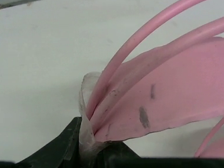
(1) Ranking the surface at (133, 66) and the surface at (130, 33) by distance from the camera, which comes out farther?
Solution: The surface at (130, 33)
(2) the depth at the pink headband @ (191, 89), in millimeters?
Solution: 95 mm
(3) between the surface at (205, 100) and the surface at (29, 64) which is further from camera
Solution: The surface at (29, 64)
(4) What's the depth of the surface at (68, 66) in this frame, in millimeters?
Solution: 343 mm
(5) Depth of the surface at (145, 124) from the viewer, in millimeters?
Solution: 94 mm
